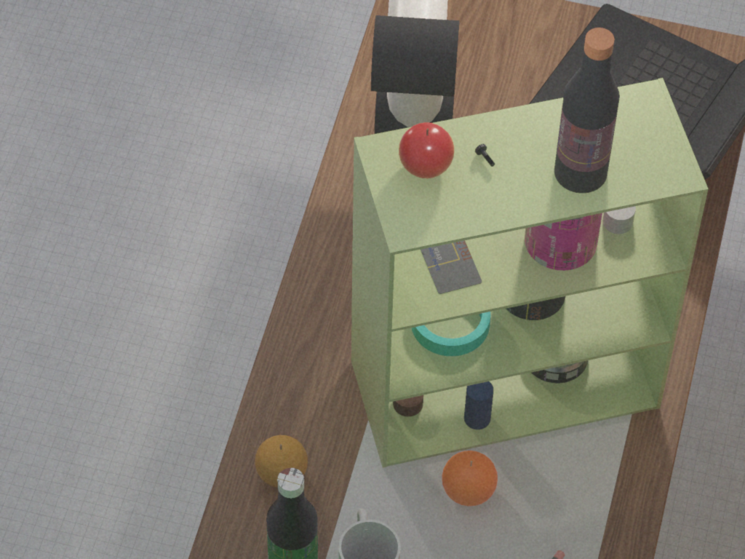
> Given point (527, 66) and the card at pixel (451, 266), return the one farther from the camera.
point (527, 66)
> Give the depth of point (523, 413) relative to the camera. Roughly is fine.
10 ft
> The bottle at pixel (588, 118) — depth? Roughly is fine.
8 ft
